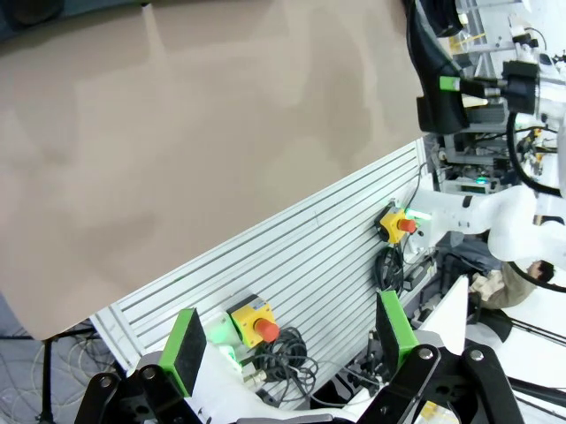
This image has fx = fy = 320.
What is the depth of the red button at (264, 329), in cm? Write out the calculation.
Real size ≈ 5.2 cm
Opposite edges: (254, 324), (278, 336)
Size in pixels = sqrt((278 - 254)^2 + (336 - 324)^2) = 27 px
Distance from the camera = focal length * real size / size in pixels = 320 * 5.2 / 27 = 61.6 cm
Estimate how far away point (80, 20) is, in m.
0.282
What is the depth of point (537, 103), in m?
0.377
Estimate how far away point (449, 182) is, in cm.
265.3
